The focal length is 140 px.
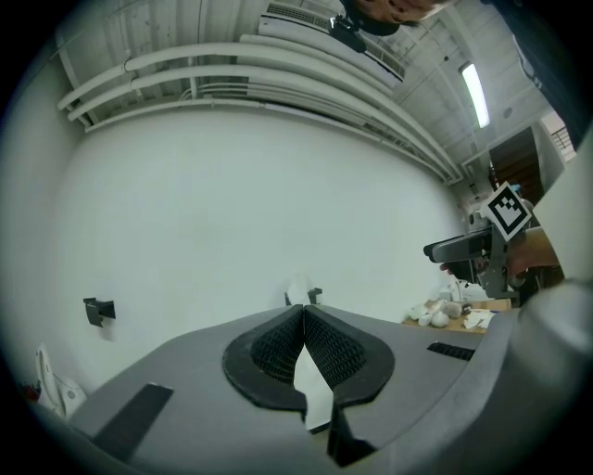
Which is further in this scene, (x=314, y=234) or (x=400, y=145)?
(x=400, y=145)

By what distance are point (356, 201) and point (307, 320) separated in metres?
1.083

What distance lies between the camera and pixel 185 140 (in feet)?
2.255

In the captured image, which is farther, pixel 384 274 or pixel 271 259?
pixel 384 274

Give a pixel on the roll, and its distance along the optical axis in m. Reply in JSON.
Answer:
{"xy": [296, 292], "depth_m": 0.622}

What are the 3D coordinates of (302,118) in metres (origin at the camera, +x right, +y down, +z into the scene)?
(0.039, -1.156, 1.120)

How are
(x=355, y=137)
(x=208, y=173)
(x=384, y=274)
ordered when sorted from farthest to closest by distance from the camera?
(x=355, y=137) → (x=384, y=274) → (x=208, y=173)

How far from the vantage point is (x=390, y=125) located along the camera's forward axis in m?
1.178

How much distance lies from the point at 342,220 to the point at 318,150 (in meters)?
0.626

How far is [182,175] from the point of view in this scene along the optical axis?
25.20 inches

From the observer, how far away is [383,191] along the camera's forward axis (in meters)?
1.203

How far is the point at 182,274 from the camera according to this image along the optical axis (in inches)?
21.30

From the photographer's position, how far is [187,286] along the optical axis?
0.538 meters

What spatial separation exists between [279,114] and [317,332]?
1533 millimetres

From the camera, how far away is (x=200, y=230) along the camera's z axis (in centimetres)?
62.1

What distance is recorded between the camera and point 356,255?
89.7cm

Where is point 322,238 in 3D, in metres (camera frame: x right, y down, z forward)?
(0.149, 0.011, 0.842)

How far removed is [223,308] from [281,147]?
1.077m
